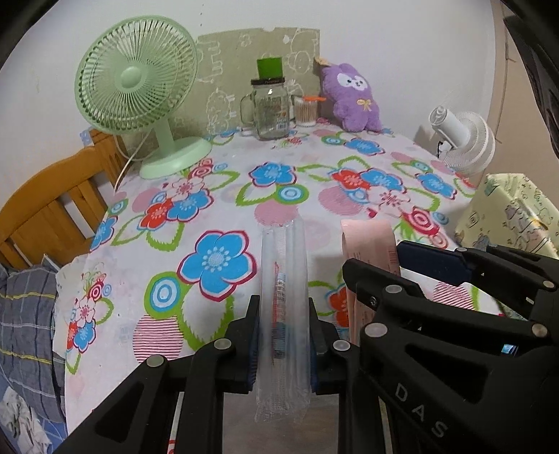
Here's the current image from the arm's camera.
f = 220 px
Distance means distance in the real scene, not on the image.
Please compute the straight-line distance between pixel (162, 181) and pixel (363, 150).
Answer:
about 15.8 in
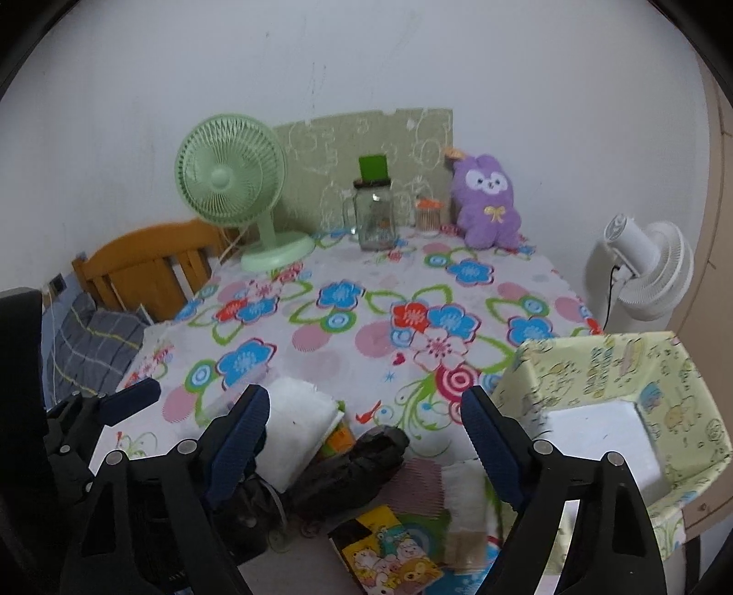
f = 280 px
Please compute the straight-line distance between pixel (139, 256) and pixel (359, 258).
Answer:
about 30.6 in
